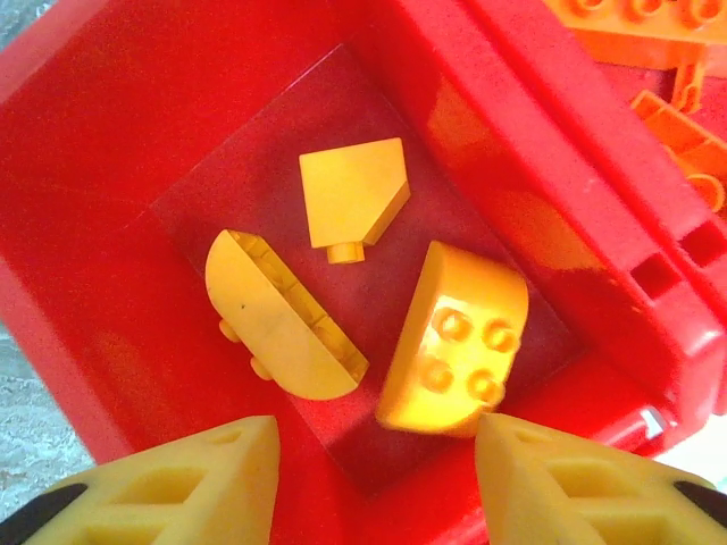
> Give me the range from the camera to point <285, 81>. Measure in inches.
6.4
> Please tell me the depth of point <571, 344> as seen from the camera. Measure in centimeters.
15.5
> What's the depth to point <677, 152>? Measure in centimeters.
13.3
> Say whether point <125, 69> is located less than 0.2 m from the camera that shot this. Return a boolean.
true
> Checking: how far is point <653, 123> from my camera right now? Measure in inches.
5.1
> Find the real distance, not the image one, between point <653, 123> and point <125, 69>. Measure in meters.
0.147
